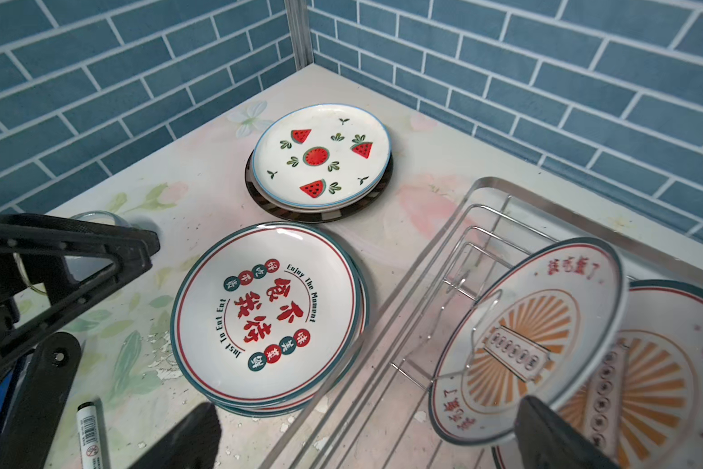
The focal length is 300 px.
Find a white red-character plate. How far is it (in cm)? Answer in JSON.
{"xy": [558, 300], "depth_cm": 23.7}
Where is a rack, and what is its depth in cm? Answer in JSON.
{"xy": [369, 448], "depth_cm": 28.4}
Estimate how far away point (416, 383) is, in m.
0.310
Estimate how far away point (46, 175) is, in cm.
47.6
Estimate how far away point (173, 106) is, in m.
0.572
